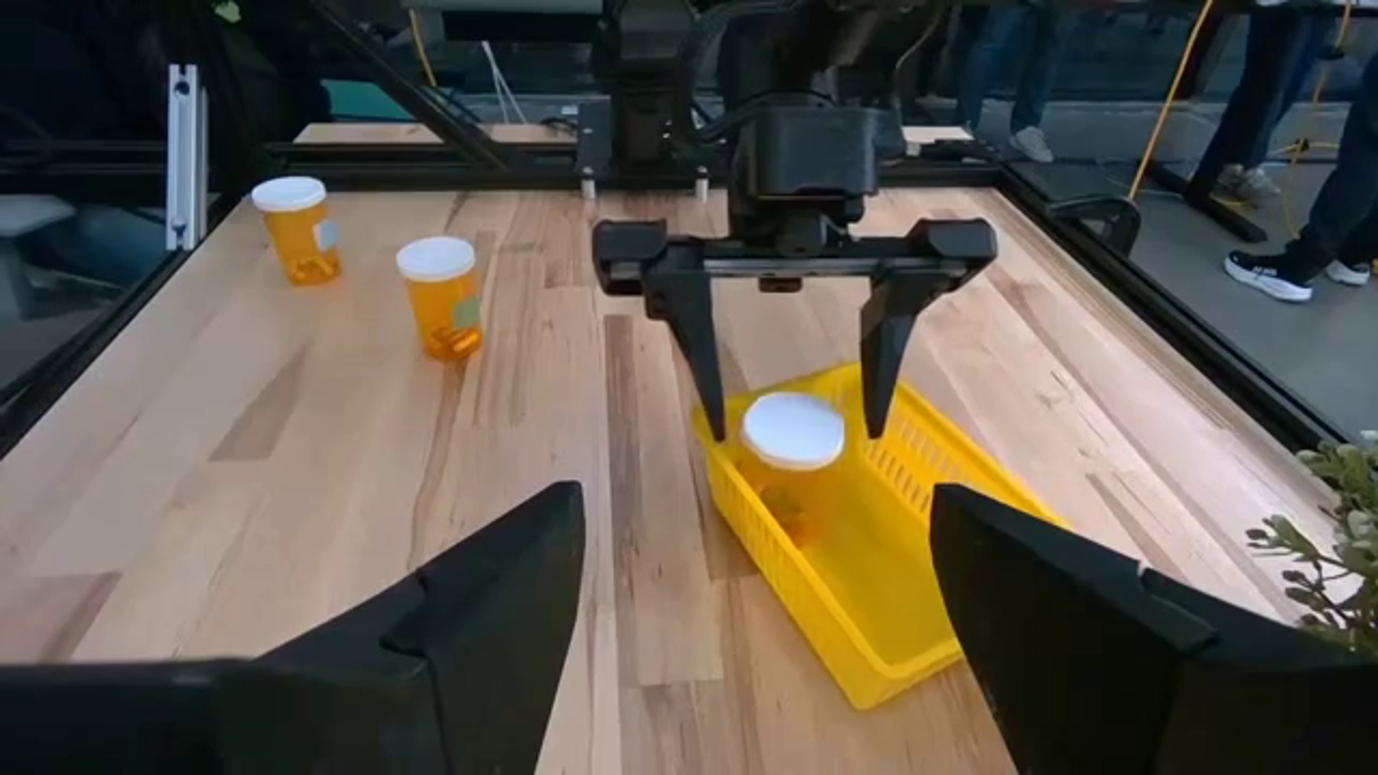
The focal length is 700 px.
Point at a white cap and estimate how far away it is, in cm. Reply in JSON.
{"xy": [791, 423], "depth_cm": 31.3}
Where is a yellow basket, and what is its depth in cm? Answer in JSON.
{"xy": [896, 642], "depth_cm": 30.5}
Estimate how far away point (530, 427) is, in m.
0.40
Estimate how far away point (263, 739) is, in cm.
4.0
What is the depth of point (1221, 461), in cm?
40.8
